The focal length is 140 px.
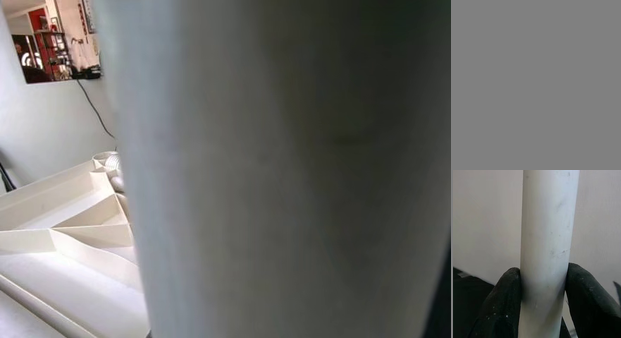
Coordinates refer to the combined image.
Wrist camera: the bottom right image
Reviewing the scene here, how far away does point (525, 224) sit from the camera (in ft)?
0.251

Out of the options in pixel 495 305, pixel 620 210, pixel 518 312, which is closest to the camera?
pixel 495 305

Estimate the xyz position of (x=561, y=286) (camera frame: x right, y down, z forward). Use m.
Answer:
(0.015, 0.019, 0.084)

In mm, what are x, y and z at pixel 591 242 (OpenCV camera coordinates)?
(128, -26, 336)

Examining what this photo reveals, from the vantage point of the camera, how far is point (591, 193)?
11.96 inches

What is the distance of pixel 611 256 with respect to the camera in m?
0.327

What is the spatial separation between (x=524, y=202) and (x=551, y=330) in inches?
3.12

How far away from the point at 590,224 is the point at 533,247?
0.286 meters

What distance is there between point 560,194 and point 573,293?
0.174 ft

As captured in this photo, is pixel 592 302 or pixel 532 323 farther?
pixel 532 323

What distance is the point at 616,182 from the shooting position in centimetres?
28.0

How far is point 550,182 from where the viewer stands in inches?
2.64

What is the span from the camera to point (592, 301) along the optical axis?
6.2 centimetres

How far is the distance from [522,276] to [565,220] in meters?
0.040

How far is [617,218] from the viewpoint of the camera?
300 millimetres

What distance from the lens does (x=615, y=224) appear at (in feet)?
1.001

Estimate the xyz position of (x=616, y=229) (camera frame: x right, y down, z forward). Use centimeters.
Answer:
(17.2, -5.3, 30.6)

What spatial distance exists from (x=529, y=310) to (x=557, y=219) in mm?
56

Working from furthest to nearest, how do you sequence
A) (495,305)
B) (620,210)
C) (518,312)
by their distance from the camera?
(620,210), (518,312), (495,305)

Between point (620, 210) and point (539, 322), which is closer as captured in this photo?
point (539, 322)

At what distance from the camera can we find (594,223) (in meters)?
0.321
